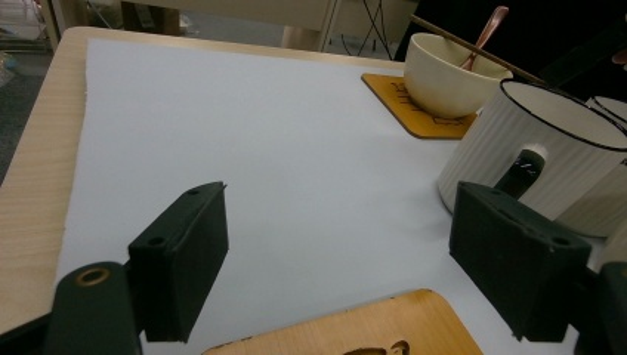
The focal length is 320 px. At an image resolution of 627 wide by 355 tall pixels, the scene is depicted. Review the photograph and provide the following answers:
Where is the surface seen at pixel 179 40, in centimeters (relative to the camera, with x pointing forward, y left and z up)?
(39.3, 16.4, 16.9)

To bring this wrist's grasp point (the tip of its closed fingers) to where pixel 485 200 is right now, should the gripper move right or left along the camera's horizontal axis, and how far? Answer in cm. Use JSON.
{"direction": "right", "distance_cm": 3.7}

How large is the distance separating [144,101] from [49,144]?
73mm

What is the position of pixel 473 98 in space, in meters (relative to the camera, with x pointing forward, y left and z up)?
(0.343, -0.173, 0.085)

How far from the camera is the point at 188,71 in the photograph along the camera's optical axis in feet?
1.047

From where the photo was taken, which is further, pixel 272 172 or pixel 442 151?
pixel 442 151

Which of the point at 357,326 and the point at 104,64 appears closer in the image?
the point at 357,326

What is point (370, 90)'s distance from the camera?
40.0 cm

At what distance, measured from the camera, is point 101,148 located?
21.5cm

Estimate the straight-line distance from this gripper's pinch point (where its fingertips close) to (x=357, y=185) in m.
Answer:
0.142

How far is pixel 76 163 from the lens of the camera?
0.658 feet

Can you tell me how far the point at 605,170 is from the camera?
0.193m

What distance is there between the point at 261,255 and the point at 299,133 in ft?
0.440

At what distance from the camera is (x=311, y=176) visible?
0.809 ft

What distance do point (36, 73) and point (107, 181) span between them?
1.588 meters

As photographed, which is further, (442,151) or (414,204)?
(442,151)

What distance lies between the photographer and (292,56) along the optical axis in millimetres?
447

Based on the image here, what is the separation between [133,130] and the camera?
236 millimetres

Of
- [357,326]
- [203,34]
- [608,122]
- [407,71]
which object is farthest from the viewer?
[203,34]

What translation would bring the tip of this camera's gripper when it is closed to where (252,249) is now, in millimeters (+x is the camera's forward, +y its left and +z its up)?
(73, 45, -34)

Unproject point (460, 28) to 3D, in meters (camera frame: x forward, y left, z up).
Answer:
(1.351, -0.627, 0.632)

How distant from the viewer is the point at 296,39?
198.6 centimetres

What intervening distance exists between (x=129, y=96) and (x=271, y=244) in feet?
0.595

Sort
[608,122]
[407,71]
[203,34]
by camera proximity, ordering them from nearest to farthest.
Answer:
[608,122]
[407,71]
[203,34]

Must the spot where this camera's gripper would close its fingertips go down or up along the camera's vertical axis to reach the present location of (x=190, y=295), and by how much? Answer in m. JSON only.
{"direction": "down", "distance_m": 0.020}

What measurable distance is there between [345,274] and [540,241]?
0.133 metres

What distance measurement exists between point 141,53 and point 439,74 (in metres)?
0.308
